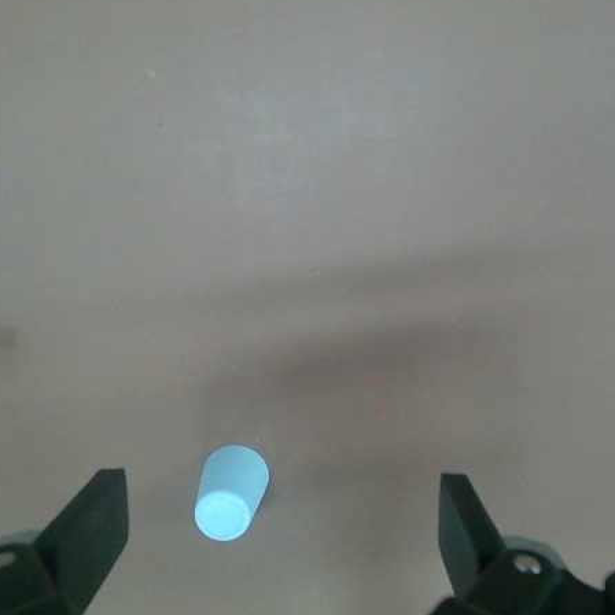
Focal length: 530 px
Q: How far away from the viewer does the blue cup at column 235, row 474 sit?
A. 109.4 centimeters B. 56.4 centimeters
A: B.
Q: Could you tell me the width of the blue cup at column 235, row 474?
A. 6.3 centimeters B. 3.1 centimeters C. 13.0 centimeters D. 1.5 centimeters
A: A.
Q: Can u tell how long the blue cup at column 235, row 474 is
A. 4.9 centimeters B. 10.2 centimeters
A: B.
